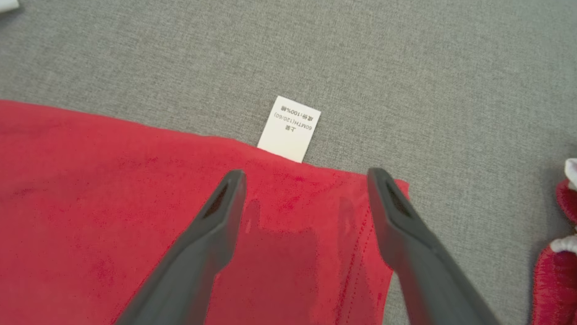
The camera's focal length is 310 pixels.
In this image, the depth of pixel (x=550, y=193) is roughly 0.186 meters.
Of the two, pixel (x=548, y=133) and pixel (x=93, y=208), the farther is pixel (x=548, y=133).
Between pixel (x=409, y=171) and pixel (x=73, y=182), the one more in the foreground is pixel (x=73, y=182).
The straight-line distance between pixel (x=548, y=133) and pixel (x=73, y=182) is 0.284 meters.
